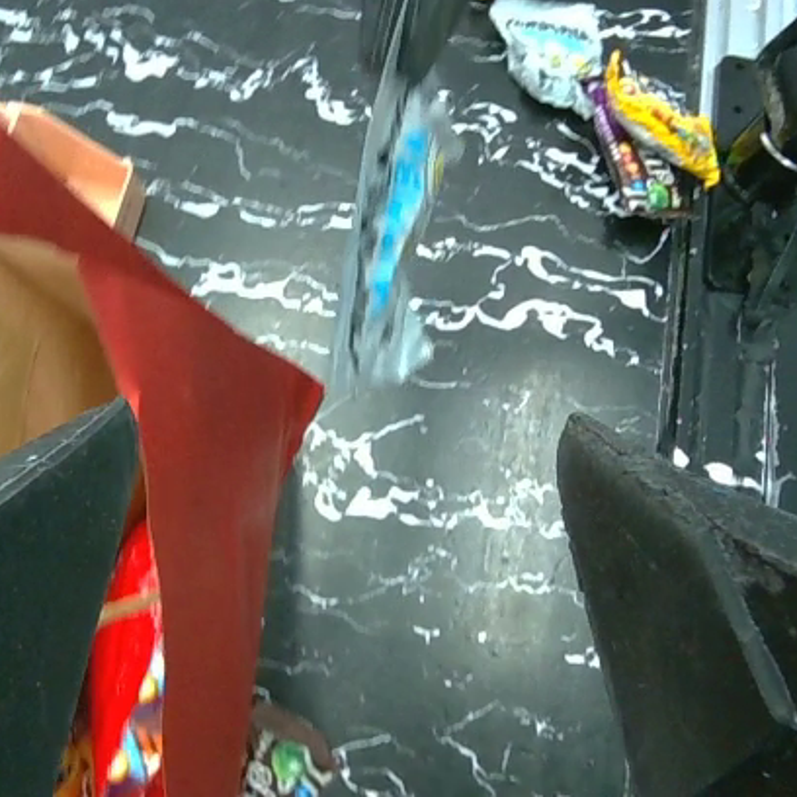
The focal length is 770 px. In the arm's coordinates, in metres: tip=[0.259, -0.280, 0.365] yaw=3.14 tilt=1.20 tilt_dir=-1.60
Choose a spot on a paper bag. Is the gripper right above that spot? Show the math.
Paper bag: at (55, 299)
Going straight down, the gripper lands at: (312, 543)
Error right in the image ≈ -0.111 m
Error up in the image ≈ 0.085 m
Image right, in the arm's axes = (cos(yaw), sin(yaw)) = (cos(3.14), sin(3.14)) = (-1.000, 0.002)
Image up, in the arm's axes = (-sin(yaw), cos(yaw)) = (-0.002, -1.000)
Move = error right × image right + error up × image up = -0.111 × (-1.000, 0.002) + 0.085 × (-0.002, -1.000) = (0.111, -0.085) m
Goal = tip + move = (0.259, -0.280) + (0.111, -0.085) = (0.370, -0.365) m
Distance to move = √(0.111² + (-0.085)²) = 0.140 m
Lined up (within 0.02 m)? 0.140 ≥ 0.02, so no
